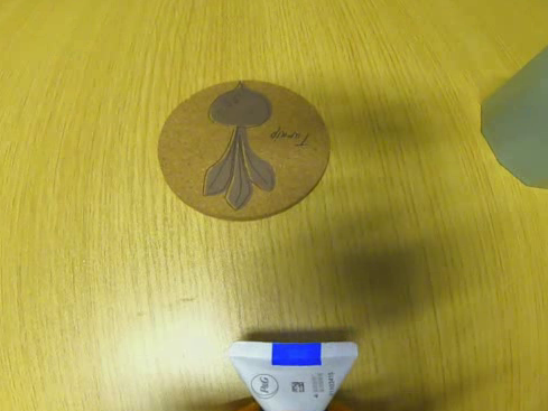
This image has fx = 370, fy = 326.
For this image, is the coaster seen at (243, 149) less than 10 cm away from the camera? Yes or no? No
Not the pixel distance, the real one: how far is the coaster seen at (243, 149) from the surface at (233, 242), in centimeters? 5.1
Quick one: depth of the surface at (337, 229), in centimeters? 16.0
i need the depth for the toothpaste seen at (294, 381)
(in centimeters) 11.0
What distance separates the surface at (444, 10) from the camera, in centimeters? 23.7
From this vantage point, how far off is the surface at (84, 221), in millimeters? 154
